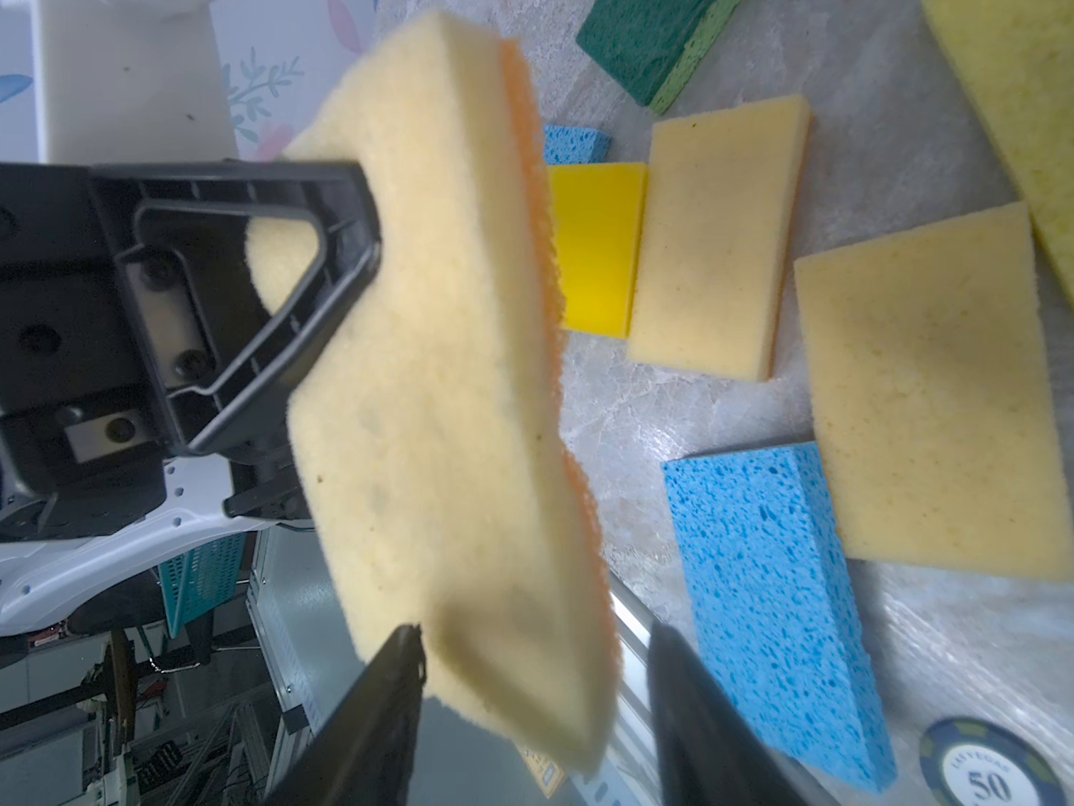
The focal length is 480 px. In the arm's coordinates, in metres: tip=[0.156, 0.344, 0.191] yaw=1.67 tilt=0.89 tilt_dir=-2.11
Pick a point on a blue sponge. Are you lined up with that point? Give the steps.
Blue sponge: pixel (780, 632)
Going straight down, the gripper lands at: (527, 652)
Error right in the picture ~ 0.000 m
Error up in the picture ~ -0.047 m, after correcting for the viewing angle (in raw pixels, the point is above the landing spot)
Picture right, in the arm's axes = (cos(yaw), sin(yaw)) = (cos(1.67), sin(1.67)) = (-0.099, 0.995)
Picture up, in the arm's axes = (-sin(yaw), cos(yaw)) = (-0.995, -0.099)
Move = error right * picture right + error up * picture up = 0.000 * (-0.099, 0.995) + (-0.047) * (-0.995, -0.099) = (0.047, 0.005) m
New position = tip + move = (0.156, 0.344) + (0.047, 0.005) = (0.203, 0.349) m
Distance to move = sqrt(0.047**2 + 0.005**2) = 0.047 m
Lined up (within 0.02 m)? 0.047 >= 0.02, so no
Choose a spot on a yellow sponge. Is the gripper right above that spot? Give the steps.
Yellow sponge: pixel (595, 191)
Going straight down, the gripper lands at: (527, 652)
Error right in the picture ~ -0.087 m, after correcting for the viewing angle (in raw pixels, the point is right of the landing spot)
Error up in the picture ~ 0.148 m
Picture right, in the arm's axes = (cos(yaw), sin(yaw)) = (cos(1.67), sin(1.67)) = (-0.099, 0.995)
Picture up, in the arm's axes = (-sin(yaw), cos(yaw)) = (-0.995, -0.099)
Move = error right * picture right + error up * picture up = -0.087 * (-0.099, 0.995) + 0.148 * (-0.995, -0.099) = (-0.139, -0.101) m
New position = tip + move = (0.156, 0.344) + (-0.139, -0.101) = (0.017, 0.243) m
Distance to move = sqrt((-0.139)**2 + (-0.101)**2) = 0.172 m
Lined up (within 0.02 m)? 0.172 >= 0.02, so no
